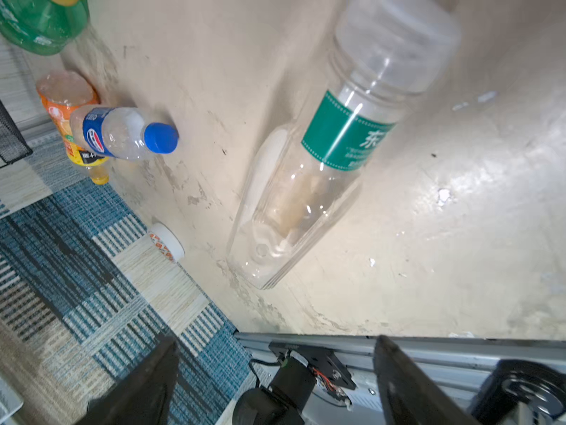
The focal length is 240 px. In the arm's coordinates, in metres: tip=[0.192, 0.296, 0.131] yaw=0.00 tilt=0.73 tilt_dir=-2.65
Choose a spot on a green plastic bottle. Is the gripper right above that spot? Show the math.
Green plastic bottle: at (38, 24)
Where the gripper would land: (379, 187)
Gap right in the image ≈ -0.307 m
Gap up in the image ≈ 0.060 m
Image right, in the arm's axes = (cos(yaw), sin(yaw)) = (cos(0.00), sin(0.00)) = (1.000, 0.000)
Image up, in the arm's axes = (-sin(yaw), cos(yaw)) = (0.000, 1.000)
Move = gap right · image right + gap up · image up = -0.307 · (1.000, 0.000) + 0.060 · (0.000, 1.000) = (-0.307, 0.060) m
New position = tip + move = (0.192, 0.296) + (-0.307, 0.060) = (-0.115, 0.356) m
Distance to move = √((-0.307)² + 0.060²) = 0.313 m
Lined up (within 0.02 m)? 0.313 ≥ 0.02, so no
